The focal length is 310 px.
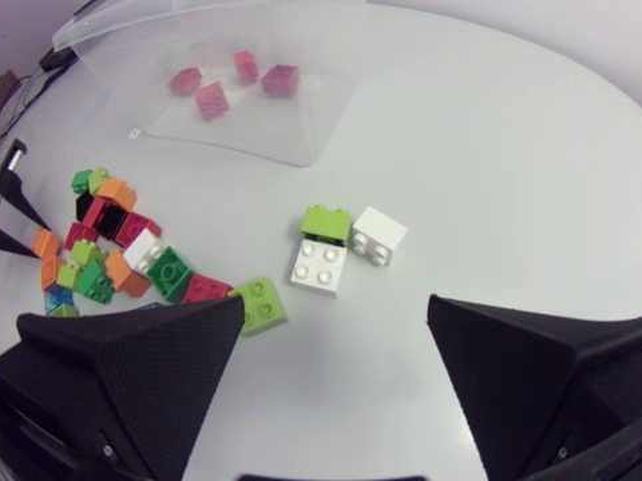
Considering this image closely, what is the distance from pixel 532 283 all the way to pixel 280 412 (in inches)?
8.29

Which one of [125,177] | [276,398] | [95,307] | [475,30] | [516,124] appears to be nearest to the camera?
[276,398]

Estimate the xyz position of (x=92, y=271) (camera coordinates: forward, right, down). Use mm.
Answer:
(208, -198, 30)

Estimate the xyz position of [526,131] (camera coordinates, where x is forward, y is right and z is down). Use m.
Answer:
(0.254, 0.217, -0.114)

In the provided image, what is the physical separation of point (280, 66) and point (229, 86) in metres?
0.050

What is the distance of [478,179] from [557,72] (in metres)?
0.290

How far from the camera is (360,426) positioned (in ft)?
0.570

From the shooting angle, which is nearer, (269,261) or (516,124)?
(269,261)

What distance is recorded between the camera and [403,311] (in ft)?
0.664

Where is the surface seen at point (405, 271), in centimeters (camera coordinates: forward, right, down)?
(21.4, 6.1, 2.3)

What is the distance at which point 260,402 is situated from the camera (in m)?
0.187

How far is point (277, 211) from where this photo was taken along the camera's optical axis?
0.808 ft

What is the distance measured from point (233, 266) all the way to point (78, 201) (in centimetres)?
21.4

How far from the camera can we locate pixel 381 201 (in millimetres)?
239

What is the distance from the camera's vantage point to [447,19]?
363mm

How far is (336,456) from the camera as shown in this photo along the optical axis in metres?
0.167

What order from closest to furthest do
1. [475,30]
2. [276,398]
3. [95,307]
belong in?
[276,398] → [95,307] → [475,30]

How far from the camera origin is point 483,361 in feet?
0.217

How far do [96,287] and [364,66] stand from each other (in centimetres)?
36.6

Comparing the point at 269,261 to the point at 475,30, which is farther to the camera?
the point at 475,30

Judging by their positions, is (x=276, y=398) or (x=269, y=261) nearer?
(x=276, y=398)

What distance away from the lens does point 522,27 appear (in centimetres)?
33.0

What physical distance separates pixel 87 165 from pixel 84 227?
0.140 m
